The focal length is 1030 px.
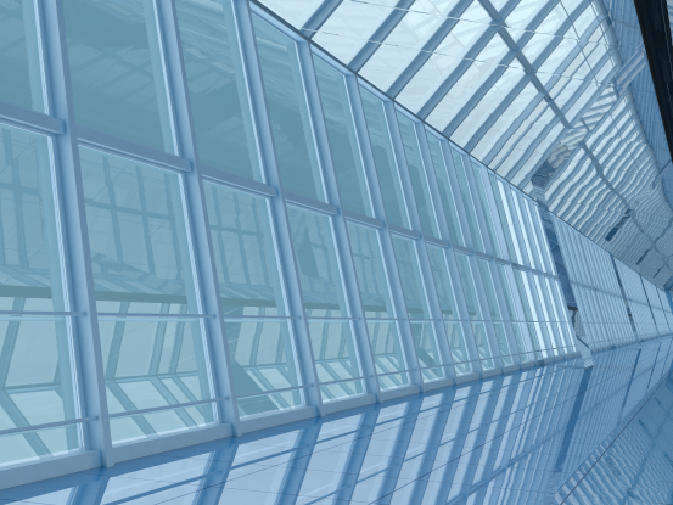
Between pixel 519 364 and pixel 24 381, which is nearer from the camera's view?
pixel 519 364

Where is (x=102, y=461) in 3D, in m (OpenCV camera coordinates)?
(-1.50, 1.29, 7.40)

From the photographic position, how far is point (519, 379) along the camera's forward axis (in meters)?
19.0

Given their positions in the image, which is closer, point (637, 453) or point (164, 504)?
point (164, 504)

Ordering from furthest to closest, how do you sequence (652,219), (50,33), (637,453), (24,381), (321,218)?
(24,381), (321,218), (652,219), (637,453), (50,33)

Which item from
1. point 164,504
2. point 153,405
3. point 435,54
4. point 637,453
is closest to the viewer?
point 164,504

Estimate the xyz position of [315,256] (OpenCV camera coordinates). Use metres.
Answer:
(-0.58, 0.03, 31.06)

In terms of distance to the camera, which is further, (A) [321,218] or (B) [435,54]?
(A) [321,218]

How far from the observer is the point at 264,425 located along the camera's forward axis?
9897 millimetres

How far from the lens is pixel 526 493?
23.0 ft

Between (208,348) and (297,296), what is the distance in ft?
6.91

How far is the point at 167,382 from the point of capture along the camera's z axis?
118ft

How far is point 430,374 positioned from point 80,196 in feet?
74.2

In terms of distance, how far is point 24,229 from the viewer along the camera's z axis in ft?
141

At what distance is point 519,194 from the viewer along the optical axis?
25141mm

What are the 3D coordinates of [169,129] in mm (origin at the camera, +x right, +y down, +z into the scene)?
(-6174, -4553, 38811)

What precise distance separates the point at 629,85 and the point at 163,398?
26979mm

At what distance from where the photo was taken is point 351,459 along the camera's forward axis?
8.18 m

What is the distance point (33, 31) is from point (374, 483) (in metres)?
42.1

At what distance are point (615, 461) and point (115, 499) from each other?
4.19 meters

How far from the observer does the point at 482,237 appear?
2273cm

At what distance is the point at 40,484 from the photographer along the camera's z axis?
662 centimetres

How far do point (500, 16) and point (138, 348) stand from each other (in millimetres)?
29340
